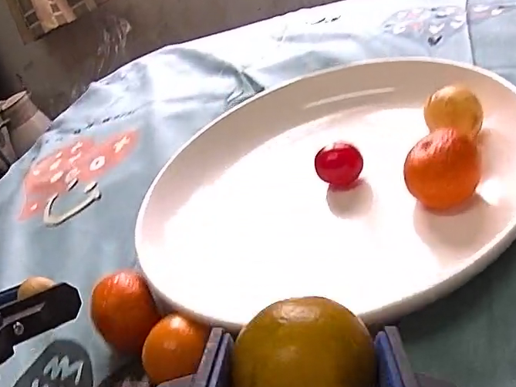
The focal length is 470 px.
Two claims: the oval orange fruit at column 444, row 162 is to the left of the red tomato at column 337, row 162, or the oval orange fruit at column 444, row 162 is to the right of the red tomato at column 337, row 162, from the camera's view. Which direction appears in the false claim: left or right?
left

To shift a zoomed-in viewing window from the red tomato at column 337, row 162 over to the oval orange fruit at column 444, row 162, would the window move right or left?
right

